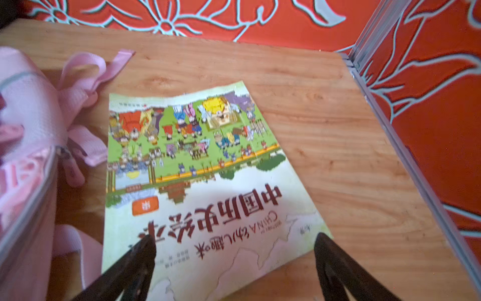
(1) Which edge of the photo, left or right, is the zip slider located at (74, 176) farther from?
Solution: right
(2) Which direction, left or right, is a sideways-moving arm going if it passes over the picture book before the zip slider?
Solution: left
(3) Which edge of the photo, right or left, is the bag located at (39, 112) farther from?
Solution: right
